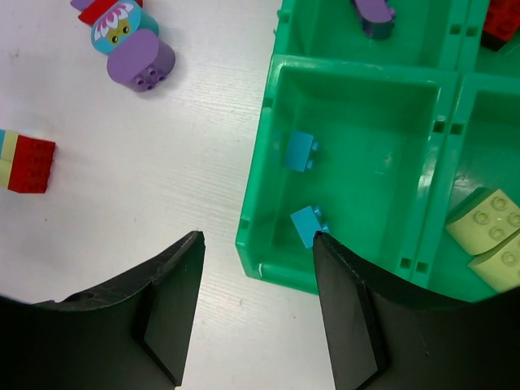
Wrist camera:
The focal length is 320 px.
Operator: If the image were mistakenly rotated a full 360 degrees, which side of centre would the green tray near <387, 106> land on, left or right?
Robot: Right.
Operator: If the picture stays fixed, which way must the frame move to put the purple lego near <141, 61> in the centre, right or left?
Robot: Left.
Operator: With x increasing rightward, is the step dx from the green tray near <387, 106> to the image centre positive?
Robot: No.
